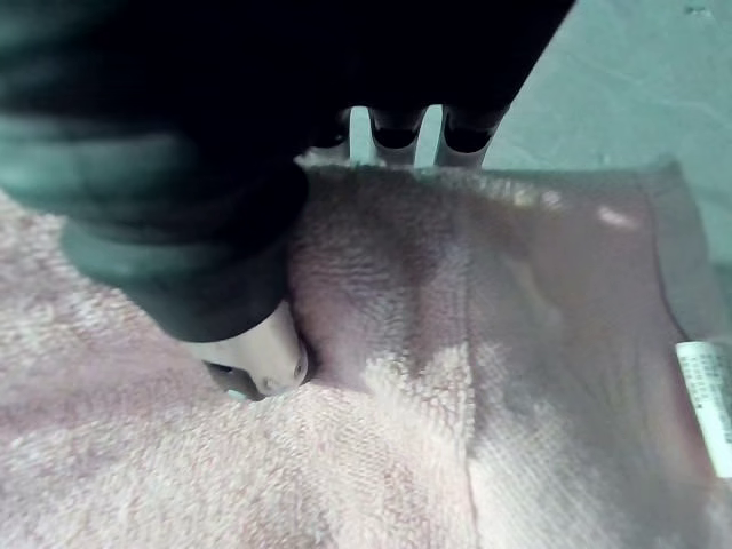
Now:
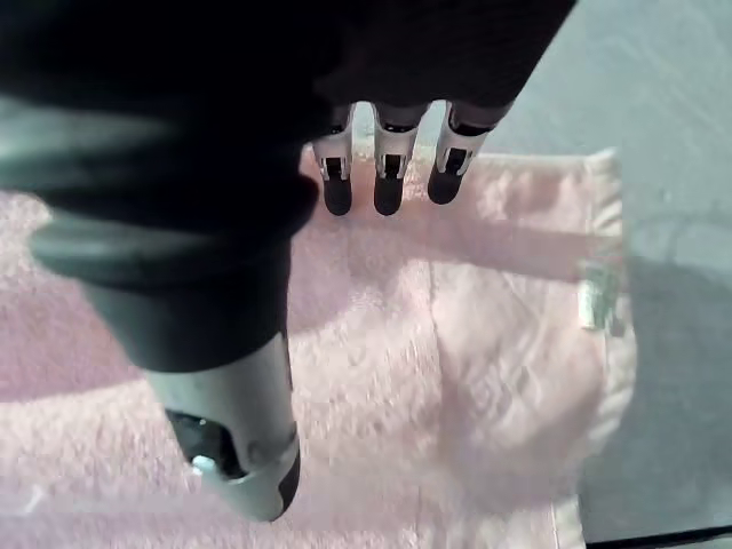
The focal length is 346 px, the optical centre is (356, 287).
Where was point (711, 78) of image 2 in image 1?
[606, 44]
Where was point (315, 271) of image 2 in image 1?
hidden
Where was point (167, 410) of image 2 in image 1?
on the gripper
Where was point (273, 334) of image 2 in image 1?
on the gripper
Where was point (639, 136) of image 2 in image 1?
[557, 112]
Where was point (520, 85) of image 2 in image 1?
on the gripper
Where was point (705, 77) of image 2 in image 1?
[599, 45]
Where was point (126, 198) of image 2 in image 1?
on the gripper
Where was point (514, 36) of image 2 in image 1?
on the gripper
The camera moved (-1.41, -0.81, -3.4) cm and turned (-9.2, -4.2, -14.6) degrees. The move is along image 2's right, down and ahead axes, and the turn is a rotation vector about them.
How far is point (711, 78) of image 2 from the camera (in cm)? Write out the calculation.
Same point in image 1: (606, 44)
Lens distortion: too large to triangulate
Depth ≈ 23.7 cm
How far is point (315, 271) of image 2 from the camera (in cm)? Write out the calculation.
Same point in image 1: hidden, so can't triangulate
Depth ≈ 19.7 cm
